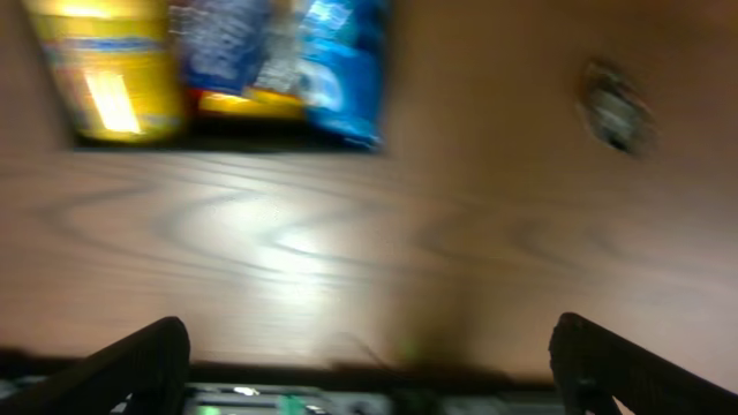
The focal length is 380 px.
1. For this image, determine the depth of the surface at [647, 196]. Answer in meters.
approx. 0.348 m
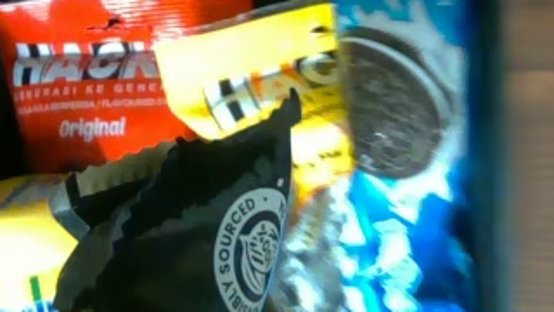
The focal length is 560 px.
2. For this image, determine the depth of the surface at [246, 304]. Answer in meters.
approx. 0.073 m
